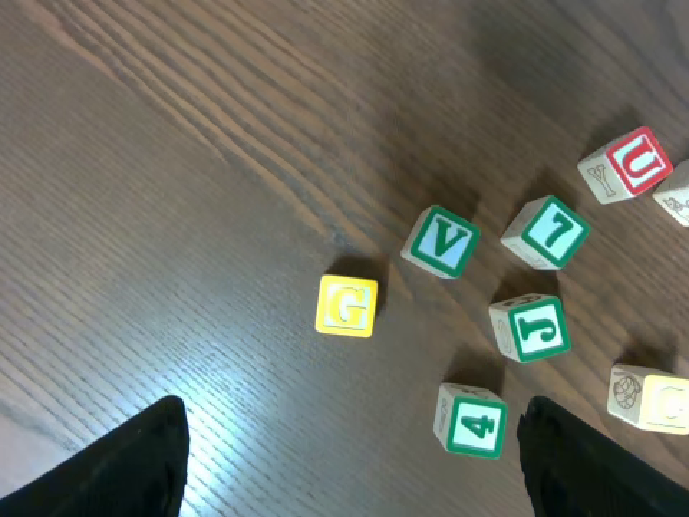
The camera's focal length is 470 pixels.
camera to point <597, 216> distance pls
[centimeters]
It's about 28.2 cm away.

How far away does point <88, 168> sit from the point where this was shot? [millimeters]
I'd say 271 mm.

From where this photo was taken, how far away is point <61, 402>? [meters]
It's 0.266 m away.

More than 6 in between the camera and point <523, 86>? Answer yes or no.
yes

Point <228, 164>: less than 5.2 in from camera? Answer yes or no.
no

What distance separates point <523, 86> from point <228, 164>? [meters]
Estimated: 0.184 m.

